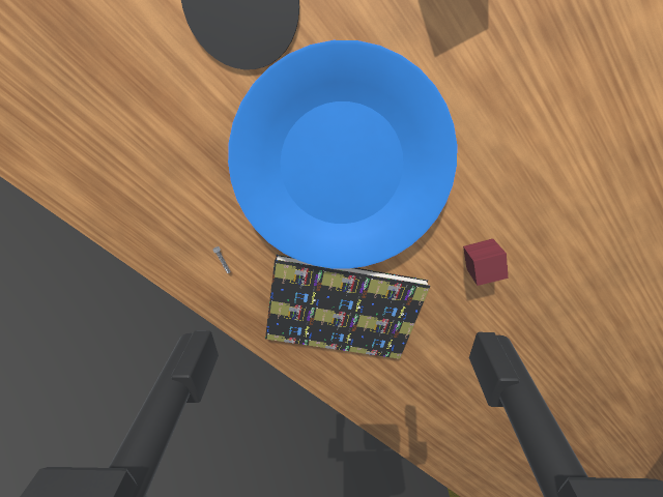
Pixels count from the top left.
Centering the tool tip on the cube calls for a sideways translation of 15.8 cm to the right.
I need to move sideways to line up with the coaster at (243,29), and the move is 8.5 cm to the left.
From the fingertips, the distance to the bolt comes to 29.3 cm.
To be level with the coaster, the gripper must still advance 24.2 cm.
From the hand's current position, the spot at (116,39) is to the left.
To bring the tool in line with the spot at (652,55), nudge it right.
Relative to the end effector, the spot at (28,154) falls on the left.
